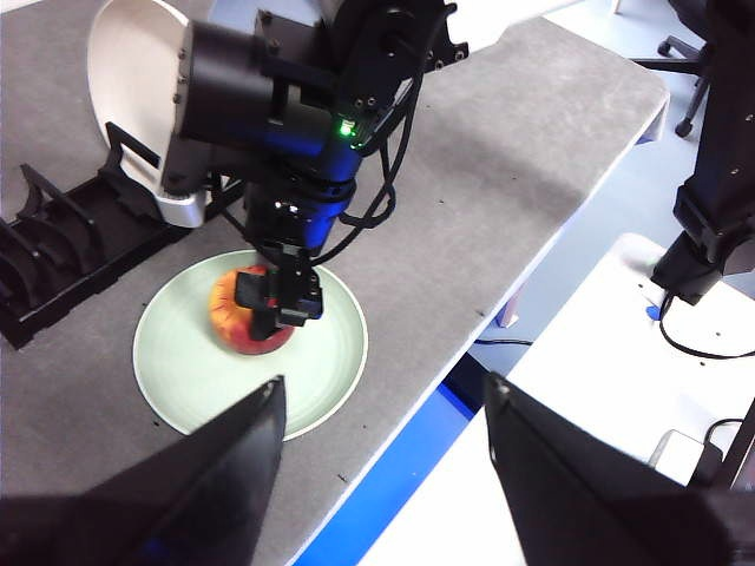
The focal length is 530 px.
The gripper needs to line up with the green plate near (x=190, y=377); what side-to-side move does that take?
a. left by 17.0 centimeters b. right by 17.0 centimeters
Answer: a.
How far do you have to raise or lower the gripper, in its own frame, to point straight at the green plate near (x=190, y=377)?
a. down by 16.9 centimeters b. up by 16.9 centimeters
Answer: a.
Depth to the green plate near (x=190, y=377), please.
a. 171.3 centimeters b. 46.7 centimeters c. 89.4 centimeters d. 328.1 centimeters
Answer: b.
